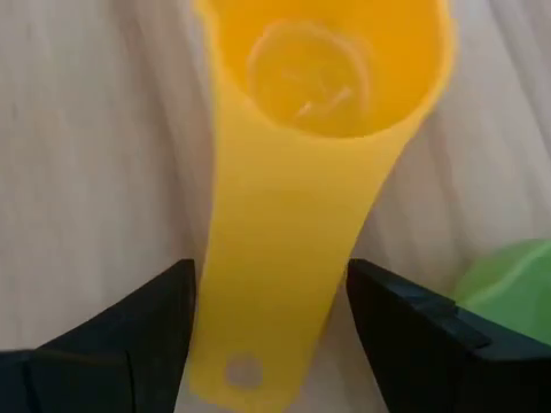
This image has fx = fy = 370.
- side-to-side offset of the yellow cup seen at (332,68) from fingertips
- right: 0.6 in
- How far does the TCP still need to travel forward to reach the level of the yellow cup seen at (332,68)?
- 0.8 in
- Tell me the gap between the fingertips and the green bowl seen at (536,287).
- 2.7 in
- in gripper-cam coordinates, is the yellow cup seen at (332,68) an up move or a down move?
- up
